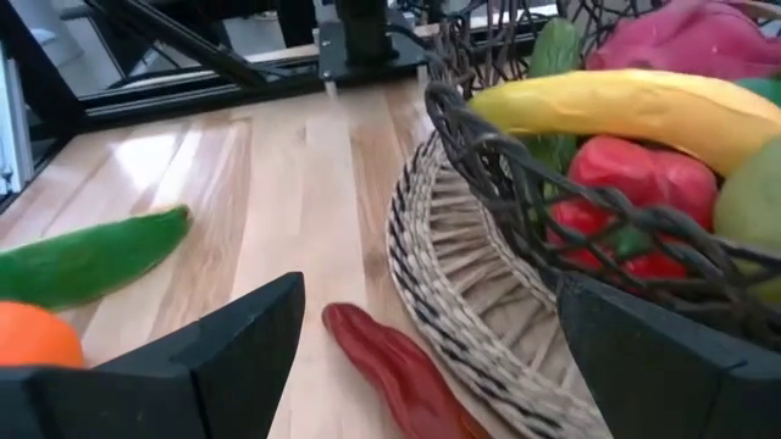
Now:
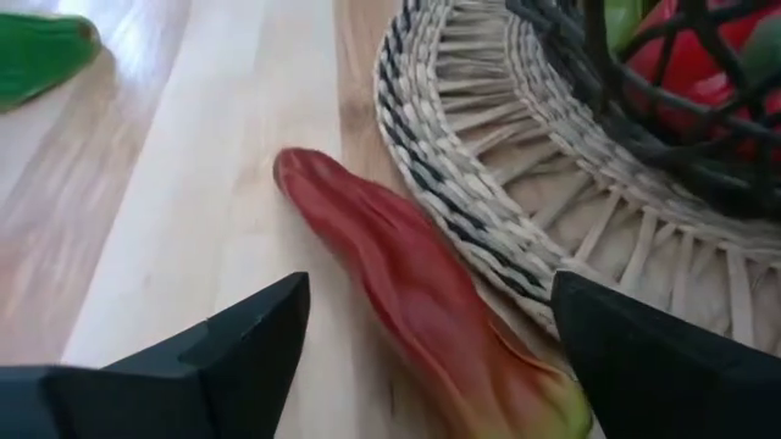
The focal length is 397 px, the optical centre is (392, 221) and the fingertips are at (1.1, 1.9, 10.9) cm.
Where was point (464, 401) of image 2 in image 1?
out of view
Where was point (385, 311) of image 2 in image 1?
[402, 425]
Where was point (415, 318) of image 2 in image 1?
[420, 427]
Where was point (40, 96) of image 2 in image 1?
[158, 265]
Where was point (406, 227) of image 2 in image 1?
[412, 361]
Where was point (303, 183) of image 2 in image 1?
[344, 332]
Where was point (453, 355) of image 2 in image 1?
out of view
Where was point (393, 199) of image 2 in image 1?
[403, 339]
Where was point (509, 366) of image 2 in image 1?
out of view
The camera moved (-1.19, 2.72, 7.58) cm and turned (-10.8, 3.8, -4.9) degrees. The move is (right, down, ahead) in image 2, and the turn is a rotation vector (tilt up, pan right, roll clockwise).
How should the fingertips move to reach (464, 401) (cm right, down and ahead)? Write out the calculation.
Same point in image 1: out of view, so can't triangulate
Depth ≈ 8.9 cm
Right of the camera = (x − centre x) × depth / focal length = (464 − 392) × 8.9 / 397 = 1.6 cm
Down from the camera = (y − centre y) × depth / focal length = (401 − 221) × 8.9 / 397 = 4.0 cm
Offset = (right, down, depth) − fingertips = (1.6, 4.0, 8.9) − (1.1, 1.9, 10.9) = (0.5, 2.1, -2.0) cm
Would the fingertips close on that exact spot? maybe
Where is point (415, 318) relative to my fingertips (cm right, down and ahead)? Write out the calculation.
Same point in image 1: (420, 427)
Lens distortion: small
Corrected for the turn = (420, 427) rotated by (10.8, -3.8, 4.9) degrees = (379, 340)
Parallax in x = 379 − 415 = -36 px
Pixels from centre = 379 − 392 = -13 px
Depth = (focal length × move right − pixels from centre × move ahead) / parallax = (397 × (-1.19) − (-13) × 7.58) / (-36) = (-472.43 − (-98.54)) / (-36) = -373.89 / (-36) = 10.4 cm
Right of the camera = (x − centre x) × depth / focal length = (415 − 392) × 10.4 / 397 = 0.6 cm
Down from the camera = (y − centre y) × depth / focal length = (318 − 221) × 10.4 / 397 = 2.5 cm
Offset = (right, down, depth) − fingertips = (0.6, 2.5, 10.4) − (1.1, 1.9, 10.9) = (-0.5, 0.6, -0.5) cm
Would the fingertips close on that exact spot? yes
